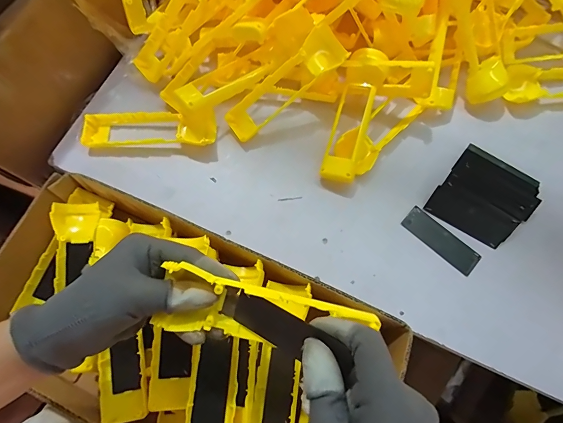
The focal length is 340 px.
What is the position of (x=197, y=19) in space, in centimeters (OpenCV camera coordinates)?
(-10.7, -24.3, 43.6)

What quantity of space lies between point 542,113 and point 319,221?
33.6 cm

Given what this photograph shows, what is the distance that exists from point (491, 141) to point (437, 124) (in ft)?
0.231

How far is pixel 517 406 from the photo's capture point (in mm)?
532

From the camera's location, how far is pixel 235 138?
444 millimetres

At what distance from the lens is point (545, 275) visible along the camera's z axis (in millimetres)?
396

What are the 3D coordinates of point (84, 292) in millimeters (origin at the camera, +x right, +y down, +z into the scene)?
(-134, 55, 233)

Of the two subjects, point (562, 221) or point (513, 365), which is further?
point (562, 221)

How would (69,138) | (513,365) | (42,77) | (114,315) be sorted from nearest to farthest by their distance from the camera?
1. (114,315)
2. (513,365)
3. (42,77)
4. (69,138)

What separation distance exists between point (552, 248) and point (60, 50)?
626 mm

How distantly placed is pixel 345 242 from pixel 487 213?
0.544ft

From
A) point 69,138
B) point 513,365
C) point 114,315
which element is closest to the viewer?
point 114,315

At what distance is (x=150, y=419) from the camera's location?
34.5cm

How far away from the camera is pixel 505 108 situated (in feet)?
1.495

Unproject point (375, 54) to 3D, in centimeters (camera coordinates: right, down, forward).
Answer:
(11.4, -19.1, 41.8)

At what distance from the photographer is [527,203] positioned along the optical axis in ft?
1.300

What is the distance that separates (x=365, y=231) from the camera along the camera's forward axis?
40.7 centimetres

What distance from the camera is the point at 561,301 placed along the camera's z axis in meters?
0.386

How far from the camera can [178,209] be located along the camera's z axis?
422 mm

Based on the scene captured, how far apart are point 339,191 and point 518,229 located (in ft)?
0.702

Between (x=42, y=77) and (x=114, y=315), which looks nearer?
(x=114, y=315)

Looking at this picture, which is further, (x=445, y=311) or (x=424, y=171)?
(x=424, y=171)

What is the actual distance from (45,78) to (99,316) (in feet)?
1.094
